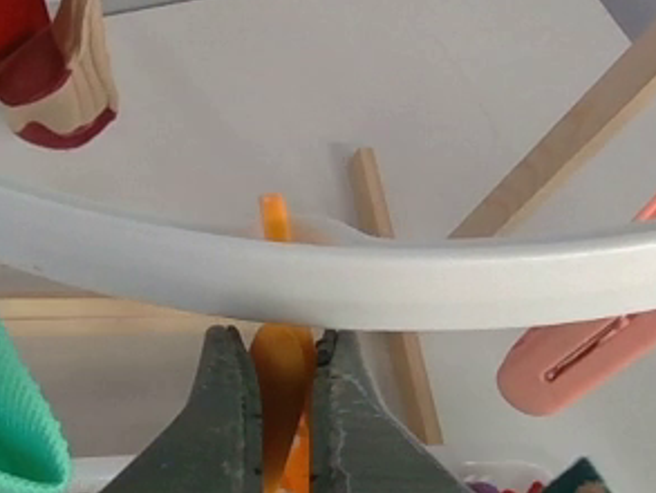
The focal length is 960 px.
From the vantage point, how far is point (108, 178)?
67.8 centimetres

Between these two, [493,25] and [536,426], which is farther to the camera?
[493,25]

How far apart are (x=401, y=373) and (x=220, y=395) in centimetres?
57.7

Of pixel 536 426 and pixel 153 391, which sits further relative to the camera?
pixel 536 426

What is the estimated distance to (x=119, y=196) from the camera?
67.5 cm

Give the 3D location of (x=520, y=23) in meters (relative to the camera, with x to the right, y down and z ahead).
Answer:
(0.183, -0.213, 0.920)

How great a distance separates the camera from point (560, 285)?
0.132m

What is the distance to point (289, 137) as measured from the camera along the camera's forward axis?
0.754m

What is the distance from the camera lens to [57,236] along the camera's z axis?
132 mm

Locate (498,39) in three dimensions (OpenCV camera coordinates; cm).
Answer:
(15.8, -19.4, 89.9)

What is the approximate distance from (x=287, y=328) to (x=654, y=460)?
25.96 inches

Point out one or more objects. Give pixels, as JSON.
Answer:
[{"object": "hanger", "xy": [404, 278]}, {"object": "orange peg", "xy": [285, 433]}]

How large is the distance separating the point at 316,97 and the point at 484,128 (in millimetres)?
154

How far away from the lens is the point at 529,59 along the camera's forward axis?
90.1 cm

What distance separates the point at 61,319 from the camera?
61.0 centimetres

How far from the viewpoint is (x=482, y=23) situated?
900 mm

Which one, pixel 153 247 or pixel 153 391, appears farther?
pixel 153 391

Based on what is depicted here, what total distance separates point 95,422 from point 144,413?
0.103 ft
